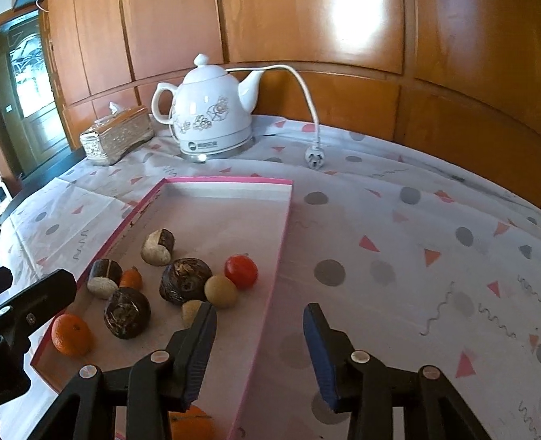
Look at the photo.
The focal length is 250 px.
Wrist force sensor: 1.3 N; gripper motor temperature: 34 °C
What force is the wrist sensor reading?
The wrist force sensor is reading 1.3 N.
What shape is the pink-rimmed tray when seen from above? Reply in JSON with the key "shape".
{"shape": "rectangle"}
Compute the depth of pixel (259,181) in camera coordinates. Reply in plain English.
Along the camera's viewing axis, pixel (259,181) is 12.2 inches out.
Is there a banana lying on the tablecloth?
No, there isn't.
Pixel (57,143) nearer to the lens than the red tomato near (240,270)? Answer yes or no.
no
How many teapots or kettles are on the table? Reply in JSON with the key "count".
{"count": 1}
